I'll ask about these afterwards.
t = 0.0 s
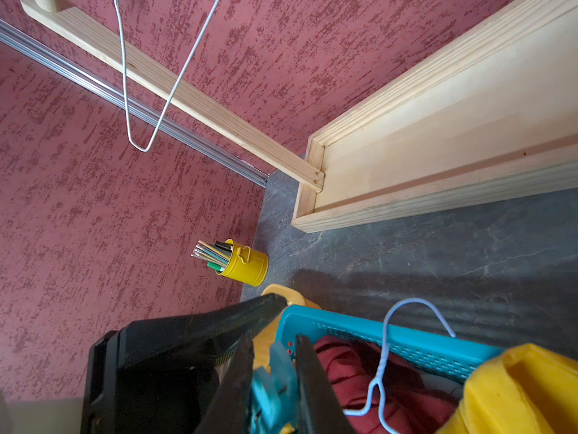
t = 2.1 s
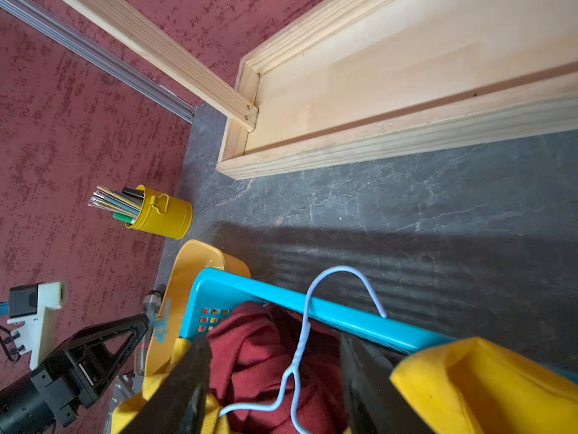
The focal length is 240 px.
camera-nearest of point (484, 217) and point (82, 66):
Point (484, 217)
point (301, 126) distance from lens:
40 cm
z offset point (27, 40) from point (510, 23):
22 cm
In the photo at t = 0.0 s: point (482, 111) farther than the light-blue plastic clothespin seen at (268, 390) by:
29 cm
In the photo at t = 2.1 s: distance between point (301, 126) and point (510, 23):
25 cm
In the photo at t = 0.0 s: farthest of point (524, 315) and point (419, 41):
Point (419, 41)
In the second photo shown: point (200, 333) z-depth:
31 cm
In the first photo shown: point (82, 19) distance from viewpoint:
33 cm
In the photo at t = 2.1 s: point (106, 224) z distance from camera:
59 cm
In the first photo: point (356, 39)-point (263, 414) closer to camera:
Point (263, 414)
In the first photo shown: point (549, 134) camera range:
30 cm
